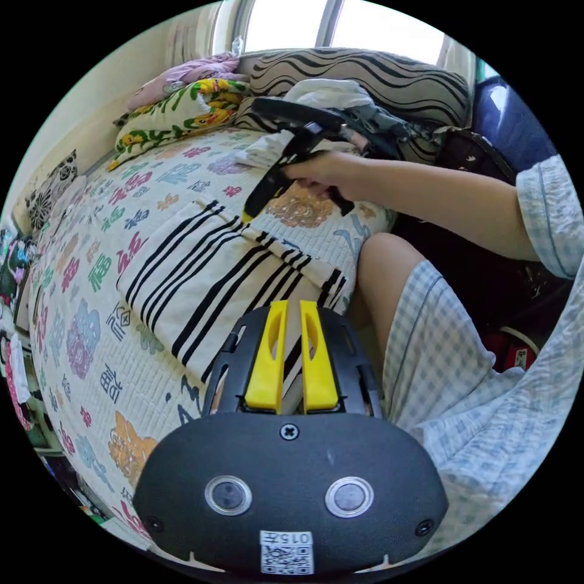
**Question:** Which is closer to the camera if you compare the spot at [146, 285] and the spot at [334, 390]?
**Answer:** The spot at [334, 390].

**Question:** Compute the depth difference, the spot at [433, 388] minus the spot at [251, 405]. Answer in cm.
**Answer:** 13.1 cm.

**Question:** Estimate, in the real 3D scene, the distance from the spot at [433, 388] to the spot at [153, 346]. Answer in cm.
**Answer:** The distance is about 51.7 cm.

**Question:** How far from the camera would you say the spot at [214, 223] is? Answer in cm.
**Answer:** 35.0 cm from the camera.

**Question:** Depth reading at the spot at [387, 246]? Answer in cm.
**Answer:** It's 35.3 cm away.

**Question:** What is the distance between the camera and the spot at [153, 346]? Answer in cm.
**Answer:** The spot at [153, 346] sits about 26.9 cm away.

